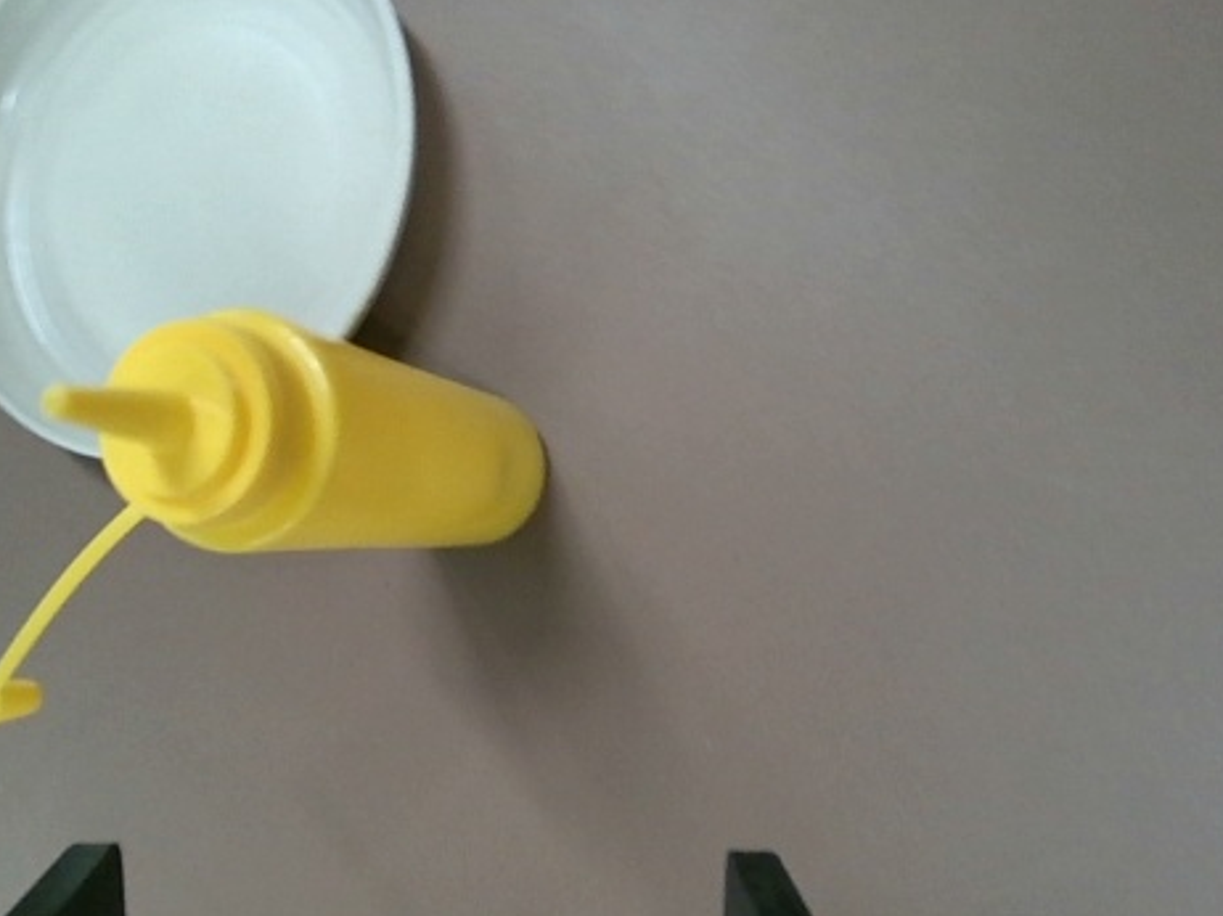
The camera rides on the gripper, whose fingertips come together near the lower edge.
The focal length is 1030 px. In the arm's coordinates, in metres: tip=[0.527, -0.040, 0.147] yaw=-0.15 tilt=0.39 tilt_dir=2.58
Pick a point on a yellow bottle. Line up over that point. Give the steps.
Yellow bottle: at (258, 432)
Going straight down, the gripper lands at: (639, 717)
Error right in the image ≈ -0.032 m
Error up in the image ≈ 0.073 m
Image right, in the arm's axes = (cos(yaw), sin(yaw)) = (cos(-0.15), sin(-0.15)) = (0.989, -0.149)
Image up, in the arm's axes = (-sin(yaw), cos(yaw)) = (0.149, 0.989)
Move = error right × image right + error up × image up = -0.032 × (0.989, -0.149) + 0.073 × (0.149, 0.989) = (-0.021, 0.077) m
New position = tip + move = (0.527, -0.040) + (-0.021, 0.077) = (0.506, 0.037) m
Length of the move = √((-0.021)² + 0.077²) = 0.080 m
Already lined up (within 0.02 m)? 0.080 ≥ 0.02, so no
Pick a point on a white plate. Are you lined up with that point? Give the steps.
White plate: at (173, 138)
Going straight down, the gripper lands at: (639, 717)
Error right in the image ≈ -0.166 m
Error up in the image ≈ 0.199 m
Image right, in the arm's axes = (cos(yaw), sin(yaw)) = (cos(-0.15), sin(-0.15)) = (0.989, -0.149)
Image up, in the arm's axes = (-sin(yaw), cos(yaw)) = (0.149, 0.989)
Move = error right × image right + error up × image up = -0.166 × (0.989, -0.149) + 0.199 × (0.149, 0.989) = (-0.135, 0.222) m
New position = tip + move = (0.527, -0.040) + (-0.135, 0.222) = (0.392, 0.182) m
Length of the move = √((-0.135)² + 0.222²) = 0.260 m
Lined up (within 0.02 m)? 0.260 ≥ 0.02, so no
